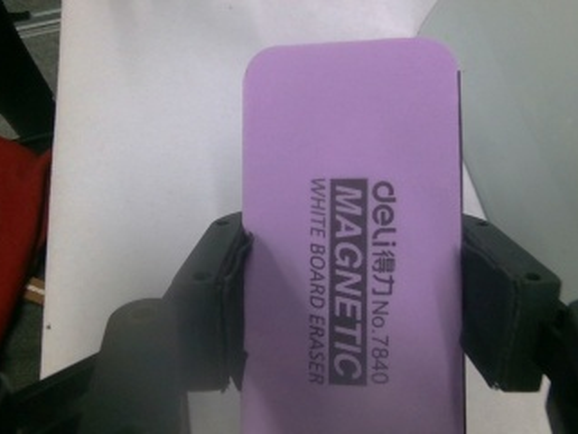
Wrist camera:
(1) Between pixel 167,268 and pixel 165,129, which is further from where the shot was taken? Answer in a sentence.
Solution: Pixel 165,129 is more distant.
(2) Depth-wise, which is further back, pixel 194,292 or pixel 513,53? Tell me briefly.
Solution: pixel 513,53
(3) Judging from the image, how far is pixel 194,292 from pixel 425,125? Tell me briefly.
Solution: Looks like 59 millimetres.
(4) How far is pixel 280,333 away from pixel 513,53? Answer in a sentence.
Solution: It comes to 137 millimetres.
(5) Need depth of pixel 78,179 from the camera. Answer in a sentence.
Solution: I'd say 183 millimetres.
